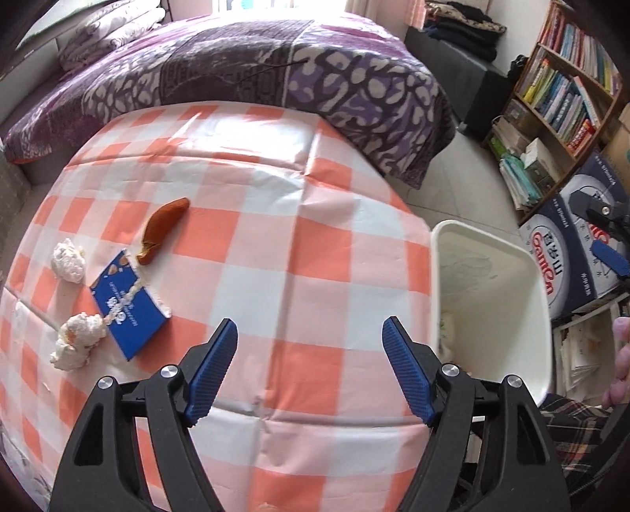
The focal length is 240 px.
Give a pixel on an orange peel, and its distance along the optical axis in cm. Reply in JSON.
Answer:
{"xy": [163, 230], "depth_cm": 20.1}

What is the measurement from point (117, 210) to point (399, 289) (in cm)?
32.4

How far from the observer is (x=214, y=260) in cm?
20.6

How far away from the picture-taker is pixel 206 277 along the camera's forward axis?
0.198 meters

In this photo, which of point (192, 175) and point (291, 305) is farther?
point (192, 175)

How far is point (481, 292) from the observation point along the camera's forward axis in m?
0.349

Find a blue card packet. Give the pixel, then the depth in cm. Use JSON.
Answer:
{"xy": [130, 303], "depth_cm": 16.2}

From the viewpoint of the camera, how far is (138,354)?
159 millimetres

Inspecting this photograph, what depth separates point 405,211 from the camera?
0.286 m

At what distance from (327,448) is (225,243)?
19.5 cm

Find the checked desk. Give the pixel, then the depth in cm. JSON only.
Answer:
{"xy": [276, 244], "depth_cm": 21.5}

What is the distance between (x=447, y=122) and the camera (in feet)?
1.246

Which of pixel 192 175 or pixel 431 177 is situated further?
pixel 431 177

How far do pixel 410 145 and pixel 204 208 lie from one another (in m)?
0.349

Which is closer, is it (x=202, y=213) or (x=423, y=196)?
(x=202, y=213)

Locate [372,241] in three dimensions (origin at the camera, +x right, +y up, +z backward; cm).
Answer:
(6.1, 1.9, -23.0)

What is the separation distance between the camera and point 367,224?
240mm

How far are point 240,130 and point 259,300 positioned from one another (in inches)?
9.25

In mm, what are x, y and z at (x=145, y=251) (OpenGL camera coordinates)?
(-157, 9, -194)

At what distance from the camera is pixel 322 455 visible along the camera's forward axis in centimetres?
14.1
